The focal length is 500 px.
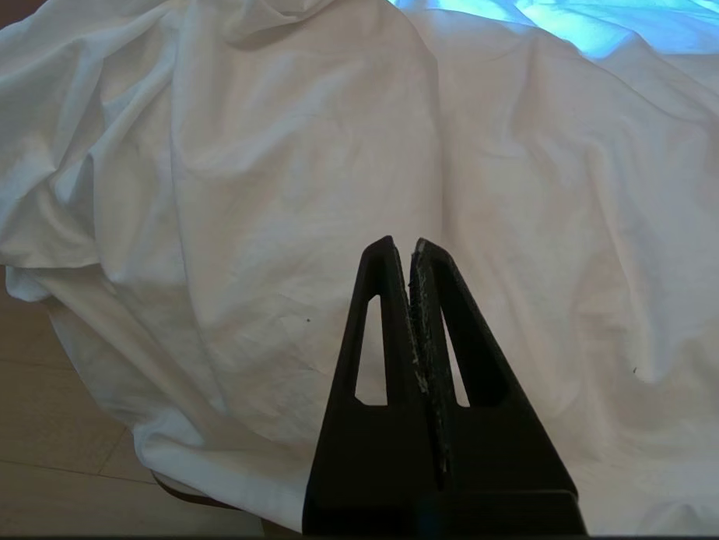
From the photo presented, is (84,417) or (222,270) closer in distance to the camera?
(222,270)

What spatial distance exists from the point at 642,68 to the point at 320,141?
31.9cm

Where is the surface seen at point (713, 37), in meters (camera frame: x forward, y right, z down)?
(0.530, 0.380, -0.250)

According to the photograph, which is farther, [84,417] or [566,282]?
[84,417]

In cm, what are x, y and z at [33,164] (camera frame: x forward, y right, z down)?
(31.6, -20.3, -6.5)

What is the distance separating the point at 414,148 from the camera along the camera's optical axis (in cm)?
28.6

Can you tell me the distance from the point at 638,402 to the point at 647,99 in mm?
235

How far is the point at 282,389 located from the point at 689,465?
0.228 m

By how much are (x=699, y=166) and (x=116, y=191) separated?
14.22 inches

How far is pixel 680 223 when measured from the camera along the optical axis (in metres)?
0.300

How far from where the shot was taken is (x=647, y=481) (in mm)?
272

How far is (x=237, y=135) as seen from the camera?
26.0 cm

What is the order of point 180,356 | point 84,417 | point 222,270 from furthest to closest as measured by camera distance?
point 84,417, point 180,356, point 222,270

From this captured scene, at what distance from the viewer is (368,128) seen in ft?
0.910

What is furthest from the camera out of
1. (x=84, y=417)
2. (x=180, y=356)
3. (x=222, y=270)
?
(x=84, y=417)

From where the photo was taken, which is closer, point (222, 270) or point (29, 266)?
point (222, 270)

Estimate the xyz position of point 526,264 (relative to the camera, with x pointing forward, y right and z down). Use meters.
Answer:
(0.299, 0.099, -0.003)

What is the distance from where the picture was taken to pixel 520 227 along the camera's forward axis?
0.309 m

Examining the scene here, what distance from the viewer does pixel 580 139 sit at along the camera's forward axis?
0.347m

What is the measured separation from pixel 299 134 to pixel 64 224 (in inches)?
6.92

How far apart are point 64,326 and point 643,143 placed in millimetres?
457

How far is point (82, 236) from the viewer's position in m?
0.324

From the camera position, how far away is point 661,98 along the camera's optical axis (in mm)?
371
